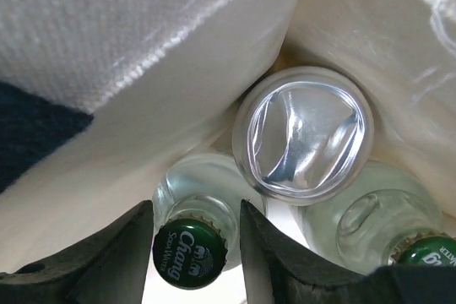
Between the canvas bag at [99, 42] and the image centre, which has the larger pixel x-coordinate, the centre or the object?
The centre
Would the NumPy slice img[:, :img.shape[1] // 2] include the part of the canvas bag at [99, 42]?
Yes
